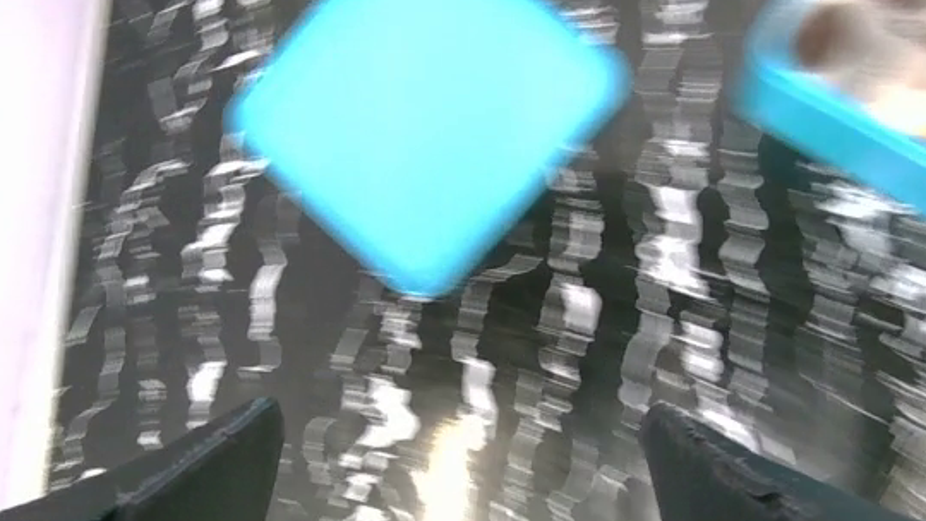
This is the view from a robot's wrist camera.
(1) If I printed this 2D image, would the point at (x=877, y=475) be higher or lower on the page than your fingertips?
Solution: lower
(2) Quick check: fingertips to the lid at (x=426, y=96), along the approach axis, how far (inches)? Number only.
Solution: 11.7
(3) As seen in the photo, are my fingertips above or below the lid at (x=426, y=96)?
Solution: below
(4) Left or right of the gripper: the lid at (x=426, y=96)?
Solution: left
